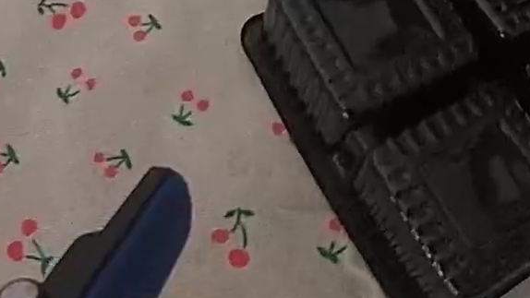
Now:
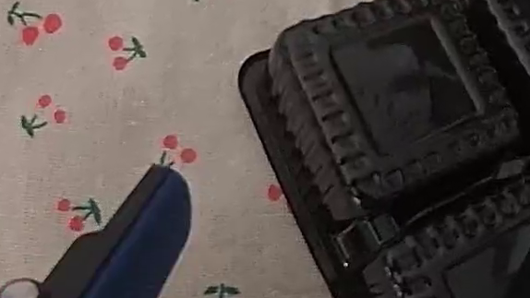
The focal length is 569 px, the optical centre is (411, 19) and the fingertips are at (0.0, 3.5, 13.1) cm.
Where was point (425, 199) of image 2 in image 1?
[402, 113]
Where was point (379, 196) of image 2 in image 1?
[364, 109]
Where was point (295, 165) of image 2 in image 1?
[292, 101]
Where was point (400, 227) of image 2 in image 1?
[382, 134]
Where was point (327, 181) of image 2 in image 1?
[319, 106]
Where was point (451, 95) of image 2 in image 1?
[416, 25]
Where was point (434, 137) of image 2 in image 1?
[405, 58]
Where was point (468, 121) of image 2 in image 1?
[432, 45]
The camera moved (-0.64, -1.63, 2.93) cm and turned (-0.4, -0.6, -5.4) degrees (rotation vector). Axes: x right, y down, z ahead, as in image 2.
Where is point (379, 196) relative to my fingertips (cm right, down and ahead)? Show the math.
Same point in image 1: (364, 109)
Lens distortion: small
Corrected for the turn = (364, 109) rotated by (0.4, 0.6, 5.4) degrees = (362, 100)
Disparity in y = 100 - 196 = -96 px
Pixels from centre = 100 - 19 = 81 px
Depth = (focal length · move down - pixels from centre · move ahead) / disparity = (569 · (-1.63) - 81 · 2.93) / (-96) = (-927.47 - 237.33) / (-96) = -1164.8 / (-96) = 12.1 cm
Right of the camera = (x - centre x) · depth / focal length = (379 - 411) · 12.1 / 569 = -0.7 cm
Down from the camera = (y - centre y) · depth / focal length = (196 - 19) · 12.1 / 569 = 3.8 cm
From the fingertips = (right, down, depth) - fingertips = (-0.7, 3.8, 12.1) - (0.0, 3.5, 13.1) = (-0.7, 0.3, -1.0) cm
If I closed now, would that point be between the fingertips? yes
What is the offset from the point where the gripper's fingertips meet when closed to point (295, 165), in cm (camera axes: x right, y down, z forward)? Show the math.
Same point in image 1: (292, 101)
Lens distortion: small
Corrected for the turn = (292, 101) rotated by (0.4, 0.6, 5.4) degrees = (291, 86)
Disparity in y = 86 - 165 = -79 px
Pixels from centre = 86 - 19 = 67 px
Depth = (focal length · move down - pixels from centre · move ahead) / disparity = (569 · (-1.63) - 67 · 2.93) / (-79) = (-927.47 - 196.31) / (-79) = -1123.78 / (-79) = 14.2 cm
Right of the camera ≈ -3.0 cm
Down from the camera ≈ 3.8 cm
From the fingertips = (right, down, depth) - fingertips = (-3.0, 3.8, 14.2) - (0.0, 3.5, 13.1) = (-3.0, 0.3, 1.1) cm
If I closed now, would that point be between the fingertips? maybe
